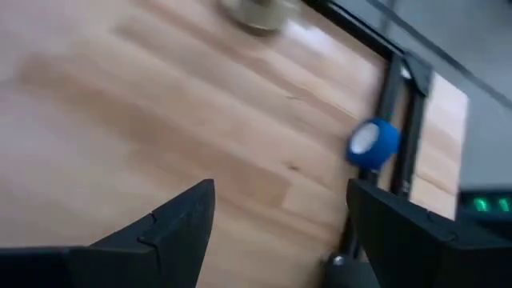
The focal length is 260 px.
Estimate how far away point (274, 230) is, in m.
0.30
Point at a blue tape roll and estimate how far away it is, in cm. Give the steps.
Position in the image: (374, 140)
Edge pixels: (352, 164), (390, 125)
Span in pixels = √((390 − 352)² + (164 − 125)²) = 54 px
Real span ≈ 6.6 cm
Depth = focal length × real span / span in pixels = 260 × 6.6 / 54 = 31.8 cm
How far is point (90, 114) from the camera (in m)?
0.25
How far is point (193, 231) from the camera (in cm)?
8.0
